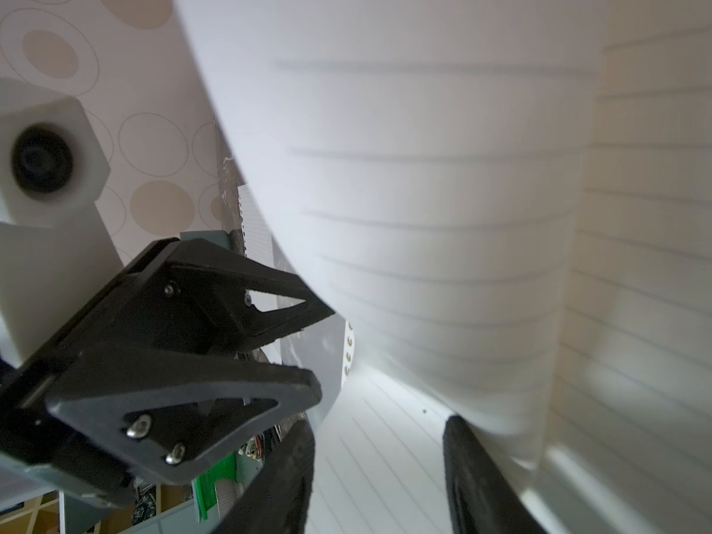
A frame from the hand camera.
Give me the direct distance from point x=219, y=309 to point x=100, y=46. Answer in millimeters. Just the number.
593
Which one is closer up, point x=564, y=359 or point x=100, y=46?
point x=564, y=359
Straight-line distance, point x=92, y=273 to point x=591, y=355? Answer in millimeters. Just the number.
184
What's the depth to point x=466, y=476? Answer in millimeters. Just the number.
71
If I'm looking through this camera, how far away is point x=92, y=273? Answer in millimeters. Just the number.
136
point x=591, y=355 further than 30mm from cam
(Y/N)
Y
